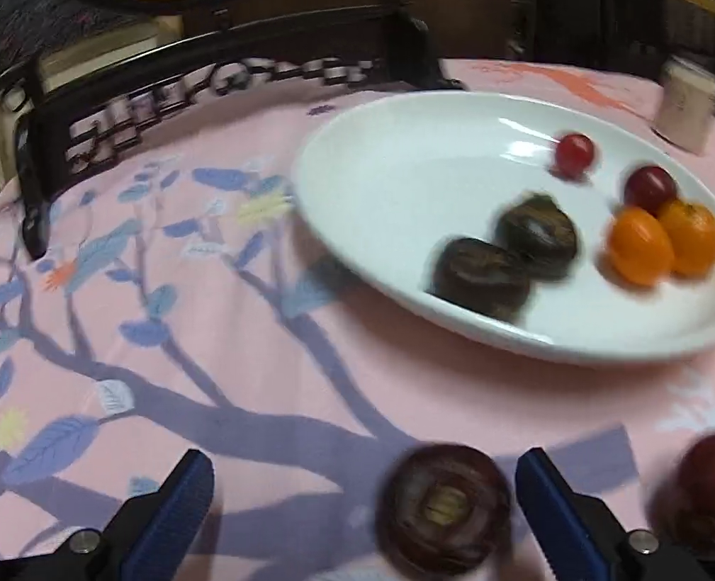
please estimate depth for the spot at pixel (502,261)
0.159 m
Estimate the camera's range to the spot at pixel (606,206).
0.239 m
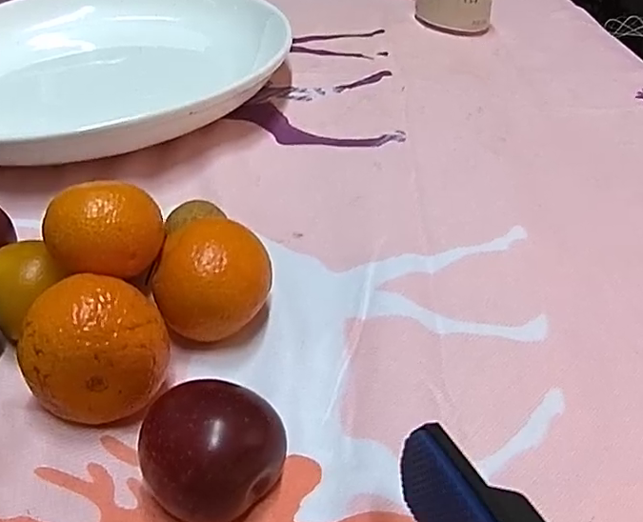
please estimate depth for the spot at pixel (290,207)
0.253 m
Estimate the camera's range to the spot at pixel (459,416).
0.178 m
